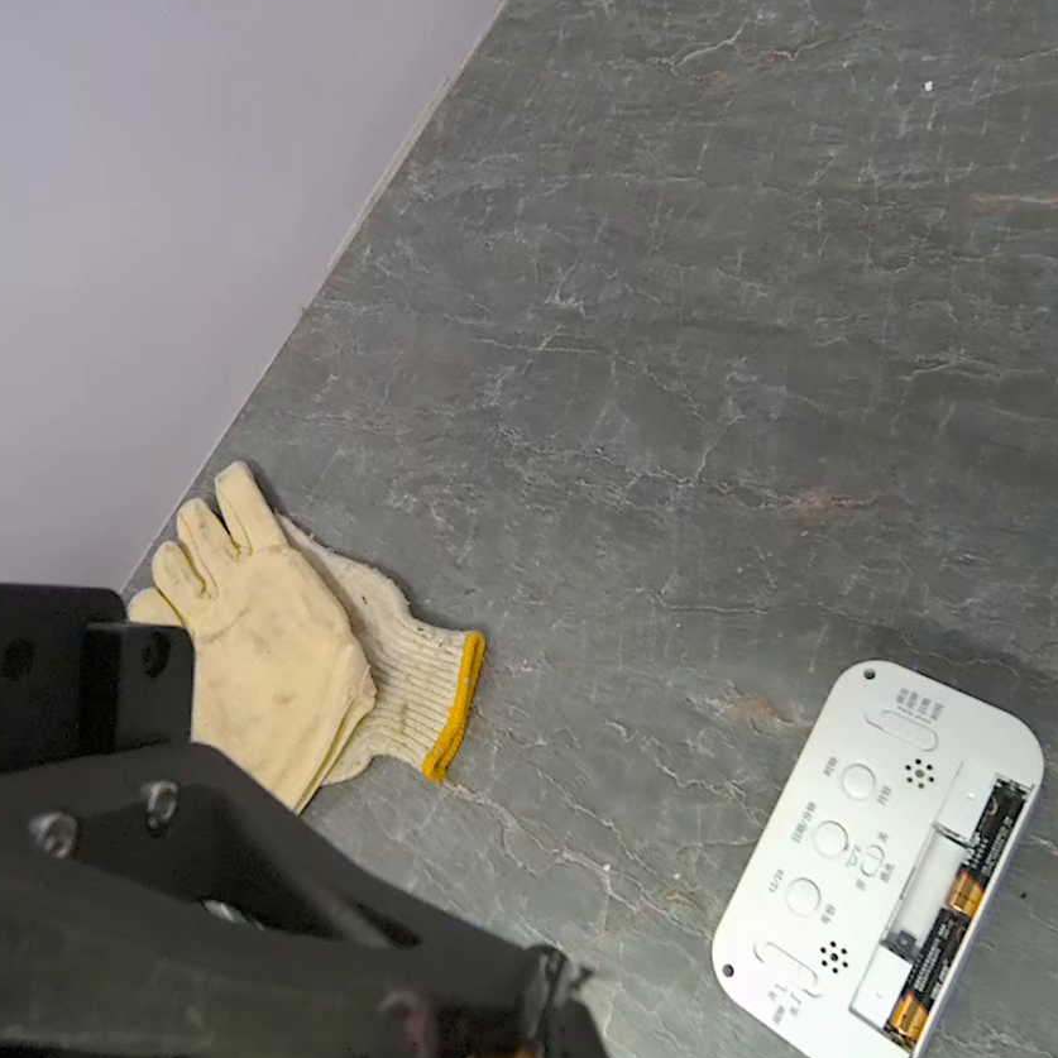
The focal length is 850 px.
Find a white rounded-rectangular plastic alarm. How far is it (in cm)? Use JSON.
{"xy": [841, 947], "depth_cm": 30.9}
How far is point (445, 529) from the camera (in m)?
0.517
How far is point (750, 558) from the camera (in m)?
0.422
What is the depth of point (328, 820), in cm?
48.5
